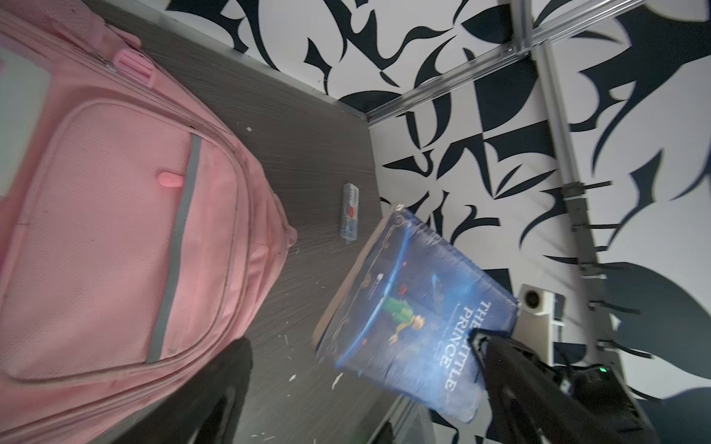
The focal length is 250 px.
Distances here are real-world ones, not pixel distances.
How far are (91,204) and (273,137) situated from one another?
0.930 feet

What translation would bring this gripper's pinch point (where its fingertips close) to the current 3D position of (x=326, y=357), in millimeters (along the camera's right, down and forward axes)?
(-33, 72, 132)

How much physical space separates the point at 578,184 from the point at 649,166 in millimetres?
115

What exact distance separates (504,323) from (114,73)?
479 mm

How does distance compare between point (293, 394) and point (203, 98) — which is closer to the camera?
point (203, 98)

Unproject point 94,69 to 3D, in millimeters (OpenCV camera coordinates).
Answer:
(-243, -121, 223)

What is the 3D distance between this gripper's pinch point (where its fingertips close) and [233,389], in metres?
0.045

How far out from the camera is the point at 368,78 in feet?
2.012

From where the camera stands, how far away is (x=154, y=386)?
0.217m

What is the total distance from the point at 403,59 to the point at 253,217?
0.480m

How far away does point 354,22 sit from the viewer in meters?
0.446

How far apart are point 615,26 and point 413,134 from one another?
452mm

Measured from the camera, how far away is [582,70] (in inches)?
20.66

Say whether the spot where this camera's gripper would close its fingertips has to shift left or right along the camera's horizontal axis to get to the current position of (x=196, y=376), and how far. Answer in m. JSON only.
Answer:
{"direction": "left", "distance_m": 0.047}

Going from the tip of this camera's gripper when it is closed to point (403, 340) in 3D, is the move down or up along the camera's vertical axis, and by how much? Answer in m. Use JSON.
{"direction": "down", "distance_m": 0.070}

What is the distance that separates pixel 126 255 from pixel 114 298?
34mm

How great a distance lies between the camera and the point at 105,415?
193 mm

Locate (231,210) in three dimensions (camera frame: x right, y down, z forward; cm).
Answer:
(-16.3, -0.2, 30.5)

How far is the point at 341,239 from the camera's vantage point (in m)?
0.557

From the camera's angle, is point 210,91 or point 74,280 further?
point 210,91

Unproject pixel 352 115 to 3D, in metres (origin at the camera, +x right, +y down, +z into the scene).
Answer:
(-0.031, -0.253, 0.692)

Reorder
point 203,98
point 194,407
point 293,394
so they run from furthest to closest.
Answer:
point 293,394
point 203,98
point 194,407

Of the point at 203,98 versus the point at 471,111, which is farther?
the point at 471,111

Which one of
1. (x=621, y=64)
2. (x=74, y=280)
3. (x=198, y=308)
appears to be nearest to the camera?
(x=74, y=280)

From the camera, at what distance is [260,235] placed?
1.063 ft

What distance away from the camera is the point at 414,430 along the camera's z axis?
0.665 meters

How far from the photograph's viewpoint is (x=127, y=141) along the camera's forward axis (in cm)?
22.7
